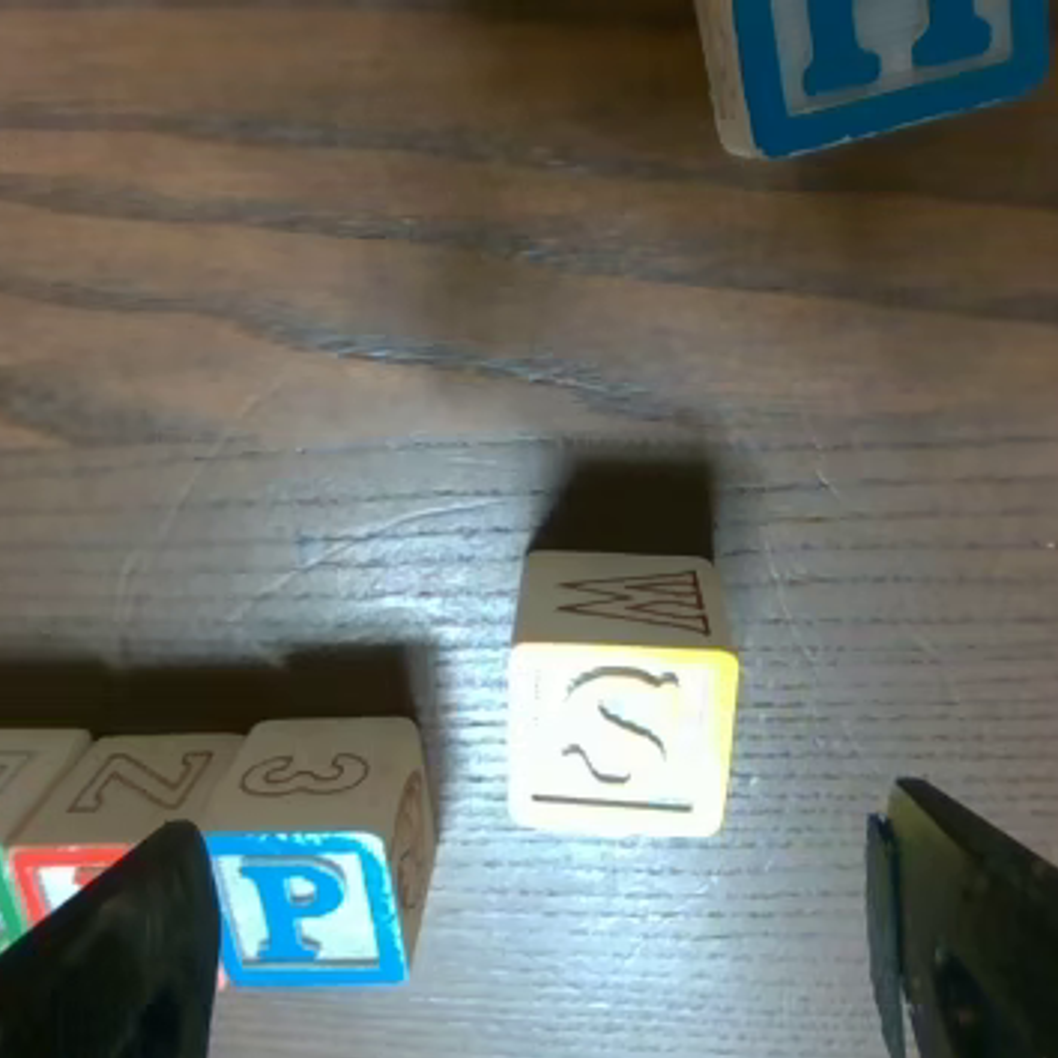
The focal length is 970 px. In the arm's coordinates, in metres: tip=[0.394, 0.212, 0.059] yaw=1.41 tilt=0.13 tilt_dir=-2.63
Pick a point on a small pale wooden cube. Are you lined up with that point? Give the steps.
Small pale wooden cube: pixel (626, 670)
Spot straight below the gripper: (543, 704)
Error right in the picture ≈ 0.010 m
Error up in the picture ≈ 0.006 m
Picture right, in the arm's axes = (cos(yaw), sin(yaw)) = (cos(1.41), sin(1.41)) = (0.160, 0.987)
Picture up, in the arm's axes = (-sin(yaw), cos(yaw)) = (-0.987, 0.160)
Move = error right * picture right + error up * picture up = 0.010 * (0.160, 0.987) + 0.006 * (-0.987, 0.160) = (-0.004, 0.011) m
New position = tip + move = (0.394, 0.212) + (-0.004, 0.011) = (0.390, 0.223) m
Length of the move = sqrt((-0.004)^2 + 0.011^2) = 0.012 m
Lined up (within 0.02 m)? 0.012 < 0.02, so yes
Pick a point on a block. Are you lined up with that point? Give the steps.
Block: pixel (321, 835)
Spot straight below the gripper: (543, 704)
Error right in the picture ≈ -0.033 m
Error up in the picture ≈ -0.024 m
Picture right, in the arm's axes = (cos(yaw), sin(yaw)) = (cos(1.41), sin(1.41)) = (0.160, 0.987)
Picture up, in the arm's axes = (-sin(yaw), cos(yaw)) = (-0.987, 0.160)
Move = error right * picture right + error up * picture up = -0.033 * (0.160, 0.987) + (-0.024) * (-0.987, 0.160) = (0.018, -0.036) m
New position = tip + move = (0.394, 0.212) + (0.018, -0.036) = (0.412, 0.176) m
Length of the move = sqrt(0.018^2 + (-0.036)^2) = 0.040 m
Lined up (within 0.02 m)? 0.040 >= 0.02, so no
